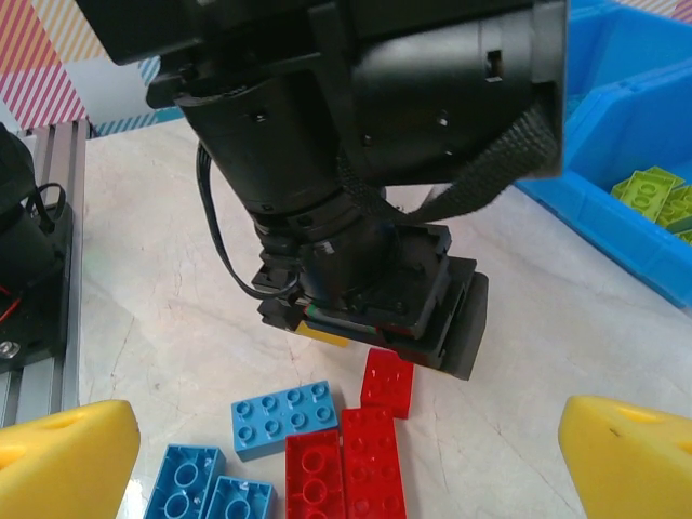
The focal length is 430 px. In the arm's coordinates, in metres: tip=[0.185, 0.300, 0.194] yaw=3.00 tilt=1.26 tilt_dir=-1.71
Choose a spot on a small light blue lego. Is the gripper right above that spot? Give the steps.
Small light blue lego: at (239, 497)
Going straight down, the gripper lands: below the image
Error right in the image ≈ -0.062 m
Error up in the image ≈ 0.035 m
Image right, in the arm's axes = (cos(yaw), sin(yaw)) = (cos(3.00), sin(3.00)) = (-0.990, 0.141)
Image up, in the arm's axes = (-sin(yaw), cos(yaw)) = (-0.141, -0.990)
Move = error right · image right + error up · image up = -0.062 · (-0.990, 0.141) + 0.035 · (-0.141, -0.990) = (0.056, -0.043) m
Goal = tip + move = (0.185, 0.300) + (0.056, -0.043) = (0.241, 0.257) m
Length of the move = √(0.056² + (-0.043)²) = 0.071 m
Lined up (within 0.02 m)? 0.071 ≥ 0.02, so no
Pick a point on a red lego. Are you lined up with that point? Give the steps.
Red lego: at (371, 456)
Going straight down, the gripper lands: below the image
Error right in the image ≈ 0.011 m
Error up in the image ≈ 0.054 m
Image right, in the arm's axes = (cos(yaw), sin(yaw)) = (cos(3.00), sin(3.00)) = (-0.990, 0.141)
Image up, in the arm's axes = (-sin(yaw), cos(yaw)) = (-0.141, -0.990)
Move = error right · image right + error up · image up = 0.011 · (-0.990, 0.141) + 0.054 · (-0.141, -0.990) = (-0.019, -0.052) m
Goal = tip + move = (0.185, 0.300) + (-0.019, -0.052) = (0.166, 0.248) m
Length of the move = √((-0.019)² + (-0.052)²) = 0.055 m
Lined up (within 0.02 m)? 0.055 ≥ 0.02, so no
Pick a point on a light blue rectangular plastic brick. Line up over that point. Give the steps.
Light blue rectangular plastic brick: at (301, 410)
Going straight down, the gripper lands: below the image
Error right in the image ≈ -0.031 m
Error up in the image ≈ 0.082 m
Image right, in the arm's axes = (cos(yaw), sin(yaw)) = (cos(3.00), sin(3.00)) = (-0.990, 0.141)
Image up, in the arm's axes = (-sin(yaw), cos(yaw)) = (-0.141, -0.990)
Move = error right · image right + error up · image up = -0.031 · (-0.990, 0.141) + 0.082 · (-0.141, -0.990) = (0.019, -0.086) m
Goal = tip + move = (0.185, 0.300) + (0.019, -0.086) = (0.204, 0.214) m
Length of the move = √(0.019² + (-0.086)²) = 0.088 m
Already lined up (within 0.02 m)? 0.088 ≥ 0.02, so no
